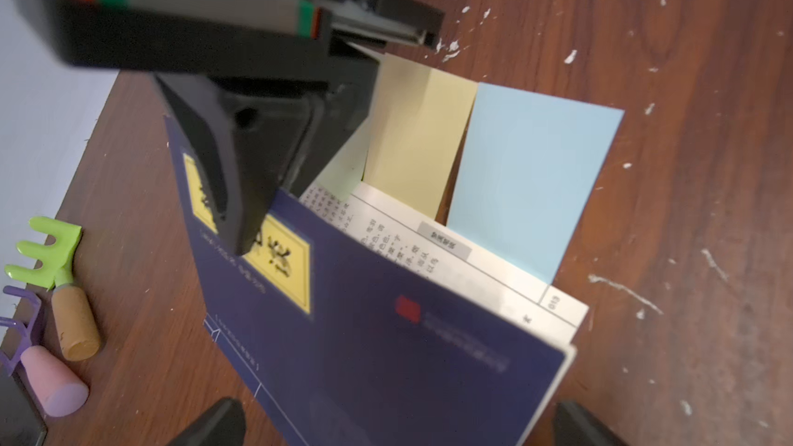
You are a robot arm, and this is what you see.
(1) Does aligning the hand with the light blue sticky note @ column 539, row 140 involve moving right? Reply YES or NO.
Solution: YES
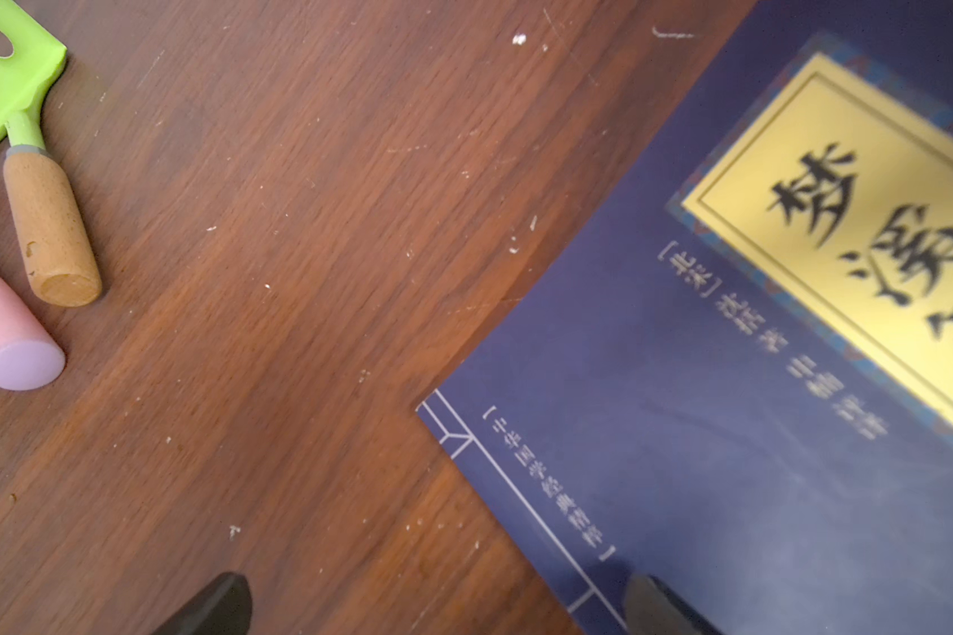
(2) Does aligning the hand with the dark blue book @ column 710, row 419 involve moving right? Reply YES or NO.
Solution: YES
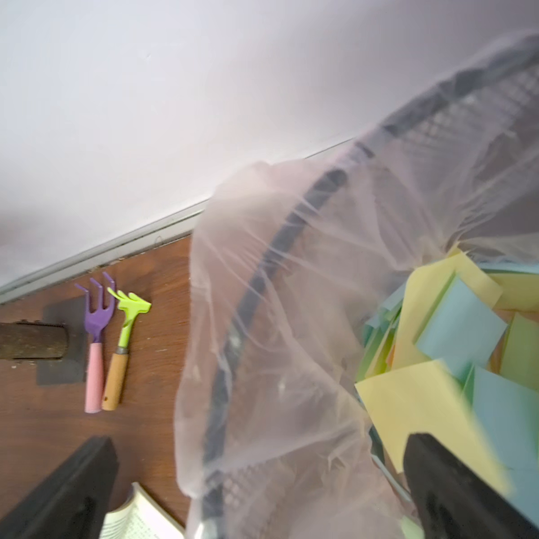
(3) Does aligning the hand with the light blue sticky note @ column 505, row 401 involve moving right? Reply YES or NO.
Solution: YES
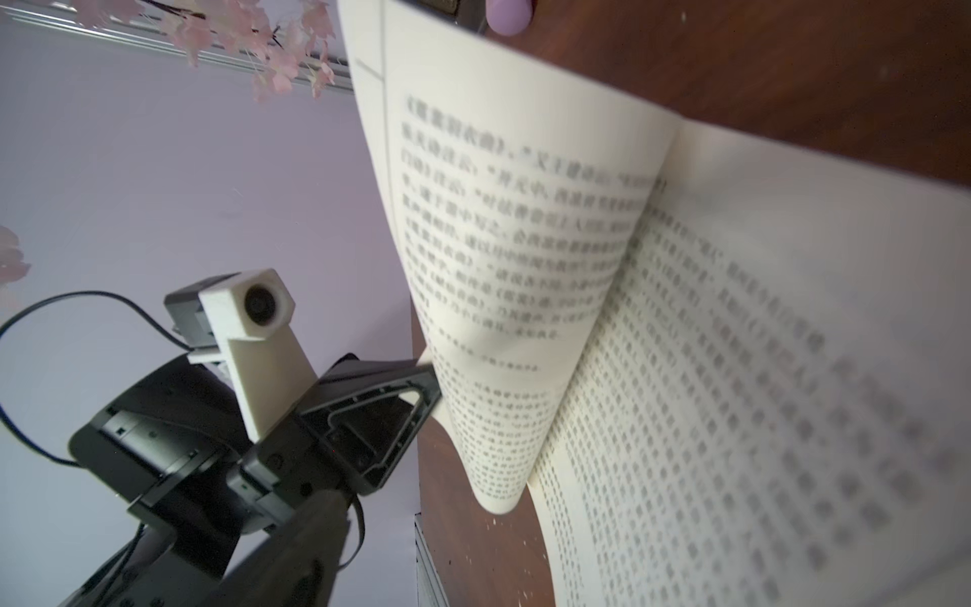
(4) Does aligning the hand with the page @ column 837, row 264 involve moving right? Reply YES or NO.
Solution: YES
